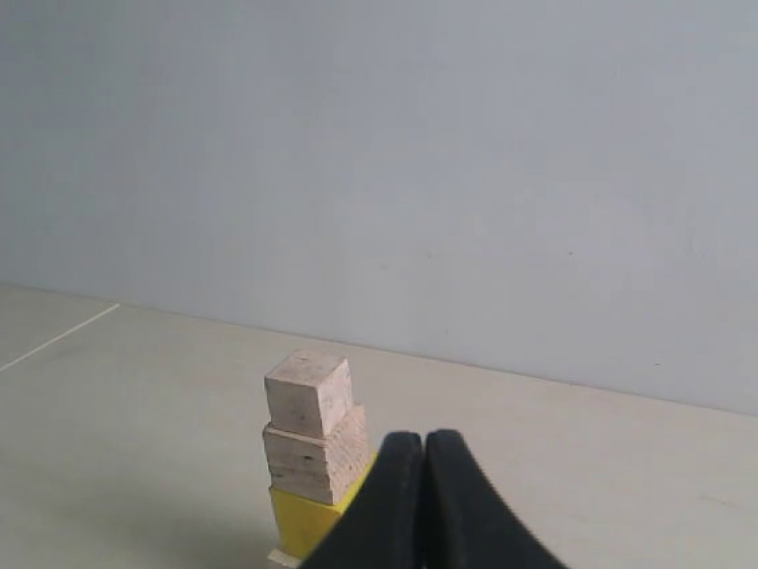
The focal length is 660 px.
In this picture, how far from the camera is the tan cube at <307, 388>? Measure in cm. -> 40.2
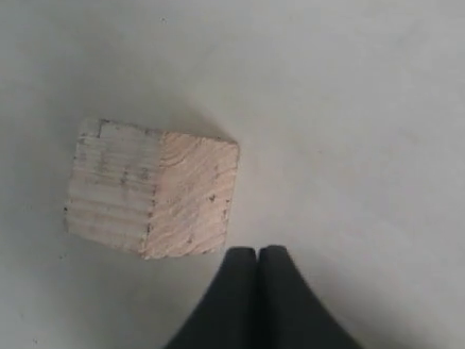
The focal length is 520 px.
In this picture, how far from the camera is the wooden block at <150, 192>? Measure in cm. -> 20.0
